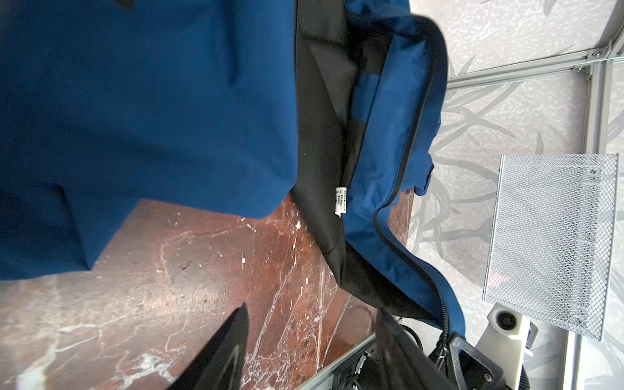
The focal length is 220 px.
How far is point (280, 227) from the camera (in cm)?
26.3
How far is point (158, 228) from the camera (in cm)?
16.5
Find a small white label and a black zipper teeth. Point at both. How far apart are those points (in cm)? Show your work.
Small white label: pixel (341, 190), depth ≈ 29.1 cm
Black zipper teeth: pixel (414, 267), depth ≈ 28.3 cm
Offset across the image ≈ 13.2 cm
Depth offset = 29.1 - 28.3 = 0.8 cm
Distance = √(offset across the image² + depth offset²) = √(13.2² + 0.8²) = 13.2 cm
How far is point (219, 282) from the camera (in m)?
0.208
